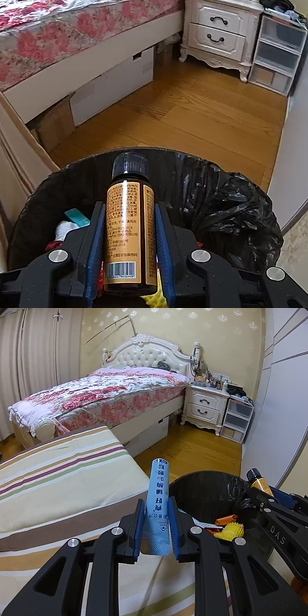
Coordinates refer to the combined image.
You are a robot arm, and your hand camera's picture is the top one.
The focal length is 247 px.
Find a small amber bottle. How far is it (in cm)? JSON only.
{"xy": [129, 231], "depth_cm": 10.0}
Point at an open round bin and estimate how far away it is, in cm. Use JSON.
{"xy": [233, 207], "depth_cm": 25.0}
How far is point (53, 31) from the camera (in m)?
0.795
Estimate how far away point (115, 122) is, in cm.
125.9
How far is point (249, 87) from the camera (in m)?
1.545
